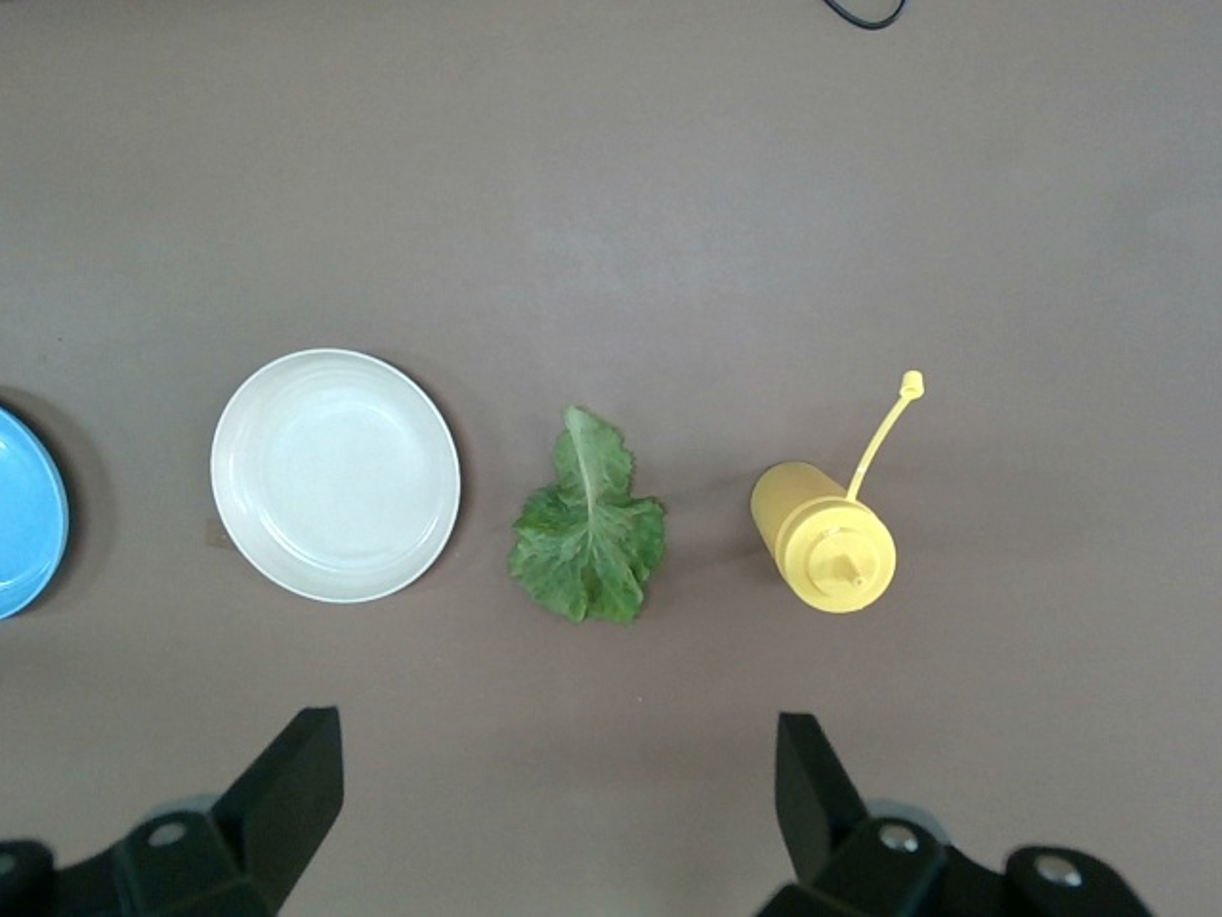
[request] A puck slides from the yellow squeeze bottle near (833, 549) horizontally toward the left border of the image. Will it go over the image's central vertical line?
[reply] yes
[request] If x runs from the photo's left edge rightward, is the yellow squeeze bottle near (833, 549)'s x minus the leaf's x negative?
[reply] no
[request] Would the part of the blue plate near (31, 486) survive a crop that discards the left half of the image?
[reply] no
